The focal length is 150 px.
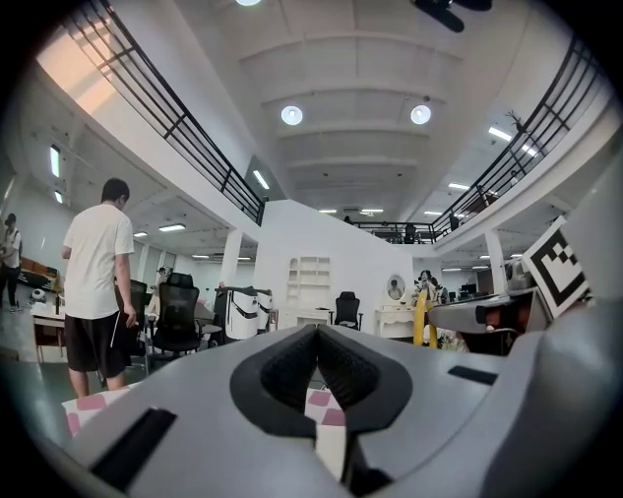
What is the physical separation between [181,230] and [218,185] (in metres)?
2.288

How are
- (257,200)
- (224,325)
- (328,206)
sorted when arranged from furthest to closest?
(328,206) → (257,200) → (224,325)

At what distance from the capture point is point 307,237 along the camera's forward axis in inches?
150.47

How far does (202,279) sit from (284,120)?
256.72 inches

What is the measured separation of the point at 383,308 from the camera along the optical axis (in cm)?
302.0

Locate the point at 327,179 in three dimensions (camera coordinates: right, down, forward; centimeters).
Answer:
(66.3, -297.2, 604.4)

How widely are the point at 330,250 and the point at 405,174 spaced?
4.922 meters

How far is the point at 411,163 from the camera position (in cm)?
471.6

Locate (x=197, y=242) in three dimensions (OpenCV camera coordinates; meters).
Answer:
(-4.132, -0.246, 4.686)

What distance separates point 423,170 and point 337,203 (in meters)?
4.137

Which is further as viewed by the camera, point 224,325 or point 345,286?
point 345,286

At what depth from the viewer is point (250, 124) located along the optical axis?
3272mm

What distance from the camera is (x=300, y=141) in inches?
179.59

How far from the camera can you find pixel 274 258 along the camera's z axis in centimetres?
377.5

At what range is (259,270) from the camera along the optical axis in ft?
12.240

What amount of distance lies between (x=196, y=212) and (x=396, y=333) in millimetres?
5482

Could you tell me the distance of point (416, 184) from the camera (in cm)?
517.1

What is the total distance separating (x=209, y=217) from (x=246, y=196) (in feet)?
4.318

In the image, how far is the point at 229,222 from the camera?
300.7cm

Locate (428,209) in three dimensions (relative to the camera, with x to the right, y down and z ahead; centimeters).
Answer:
(580.9, -201.7, 617.7)

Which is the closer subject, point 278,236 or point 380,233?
point 278,236

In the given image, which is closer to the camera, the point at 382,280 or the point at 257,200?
the point at 382,280

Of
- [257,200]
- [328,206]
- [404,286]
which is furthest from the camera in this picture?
[328,206]
